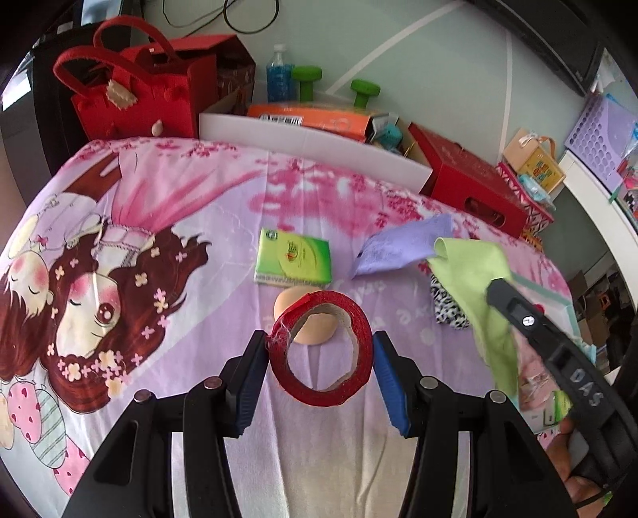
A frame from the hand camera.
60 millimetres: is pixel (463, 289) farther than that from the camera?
Yes
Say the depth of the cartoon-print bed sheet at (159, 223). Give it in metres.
0.209 metres
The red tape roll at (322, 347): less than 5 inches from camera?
No
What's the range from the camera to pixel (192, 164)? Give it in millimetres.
273 millimetres
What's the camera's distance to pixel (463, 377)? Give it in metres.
0.198 metres
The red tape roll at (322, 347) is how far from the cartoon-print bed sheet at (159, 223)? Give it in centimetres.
19.9 centimetres
